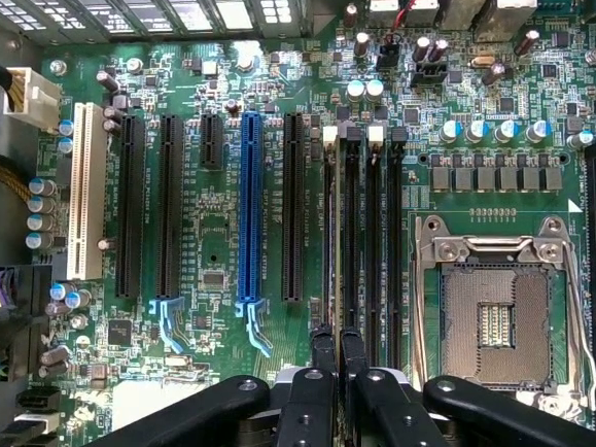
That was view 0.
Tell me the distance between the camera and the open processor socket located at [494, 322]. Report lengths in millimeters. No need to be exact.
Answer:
186
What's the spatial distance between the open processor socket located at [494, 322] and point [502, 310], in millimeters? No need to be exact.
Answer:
7
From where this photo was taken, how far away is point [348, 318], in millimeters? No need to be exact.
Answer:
191
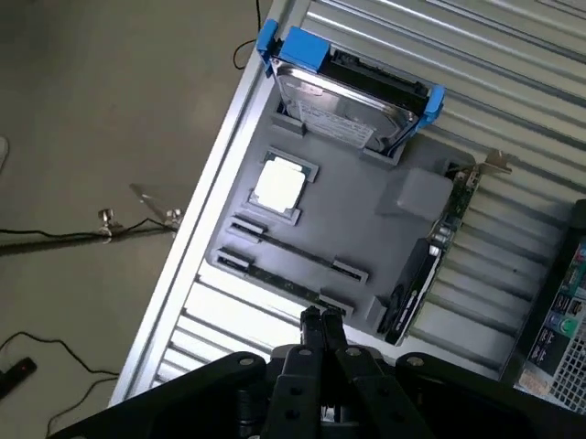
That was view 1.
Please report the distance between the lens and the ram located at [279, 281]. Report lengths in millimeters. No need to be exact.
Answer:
360
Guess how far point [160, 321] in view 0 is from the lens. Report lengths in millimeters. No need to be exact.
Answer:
185
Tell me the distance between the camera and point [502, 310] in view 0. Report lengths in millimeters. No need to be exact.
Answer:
186
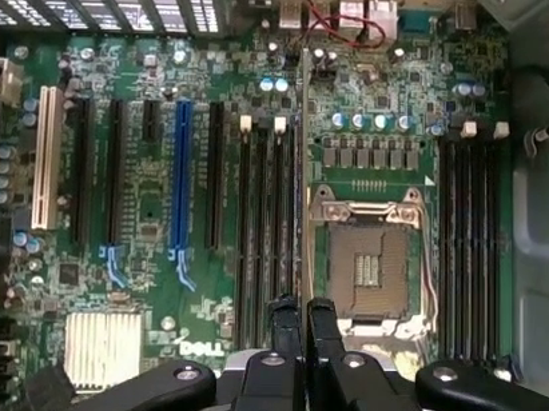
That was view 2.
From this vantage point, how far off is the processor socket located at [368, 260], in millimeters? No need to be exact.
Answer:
327
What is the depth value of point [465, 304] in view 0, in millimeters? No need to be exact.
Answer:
187
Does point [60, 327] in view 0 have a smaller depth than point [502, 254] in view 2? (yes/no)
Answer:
yes
